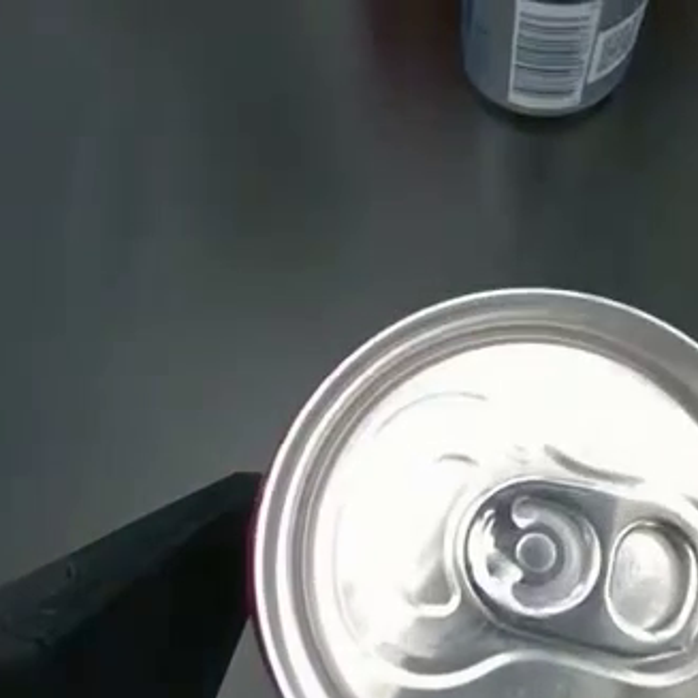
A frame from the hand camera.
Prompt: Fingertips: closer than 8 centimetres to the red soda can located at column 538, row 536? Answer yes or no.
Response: yes

